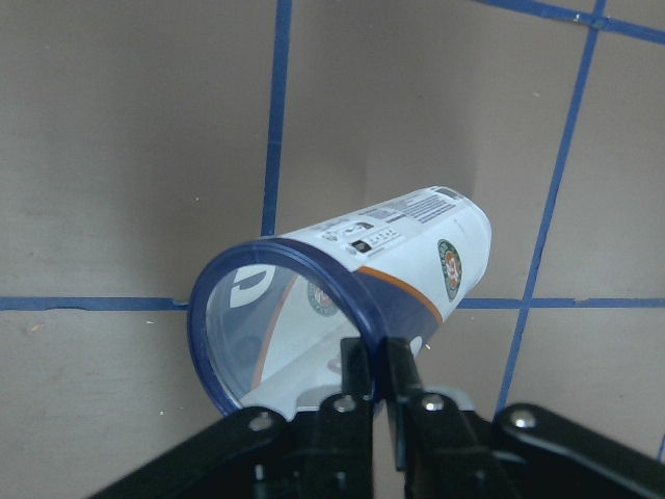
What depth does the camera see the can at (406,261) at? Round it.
about 19 cm
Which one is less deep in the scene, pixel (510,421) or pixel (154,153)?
pixel (510,421)
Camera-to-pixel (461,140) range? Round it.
about 37 cm
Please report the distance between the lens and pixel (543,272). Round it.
about 44 cm
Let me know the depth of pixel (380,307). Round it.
about 16 cm
